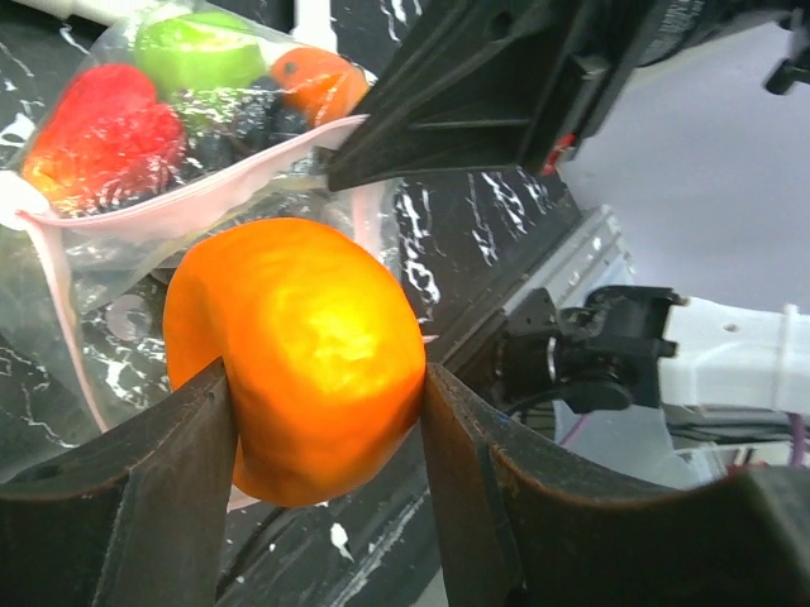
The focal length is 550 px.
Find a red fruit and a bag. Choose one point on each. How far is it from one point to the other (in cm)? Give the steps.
Red fruit: at (108, 151), depth ≈ 24.4 cm
Bag: at (196, 123), depth ≈ 26.3 cm
Offset in the image plane ≈ 4.0 cm
Depth offset = 26.3 − 24.4 = 1.9 cm
Straight-line distance = √(offset in the image plane² + depth offset²) = √(4.0² + 1.9²) = 4.4 cm
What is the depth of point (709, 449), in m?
0.742
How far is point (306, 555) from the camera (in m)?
0.358
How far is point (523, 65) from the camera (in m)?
0.195
